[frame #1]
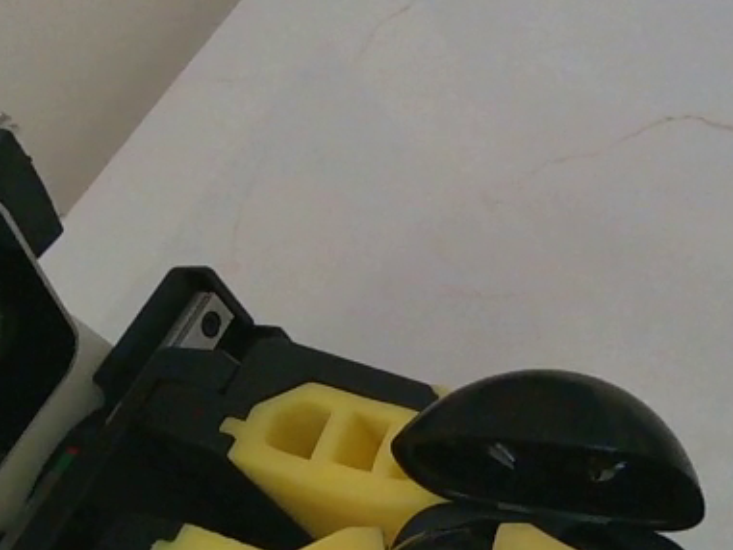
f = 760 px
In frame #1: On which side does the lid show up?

right

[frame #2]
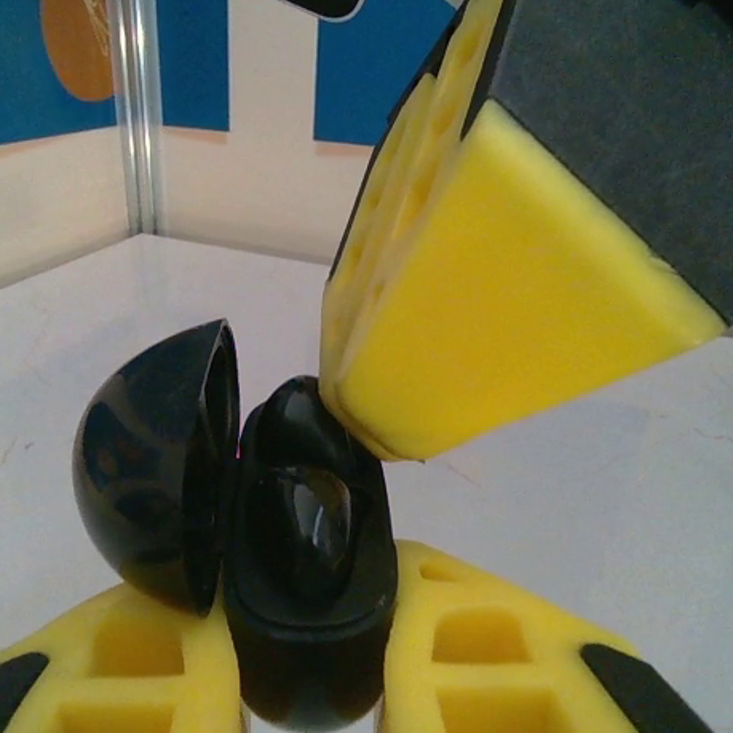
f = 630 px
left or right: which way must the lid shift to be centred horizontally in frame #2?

right

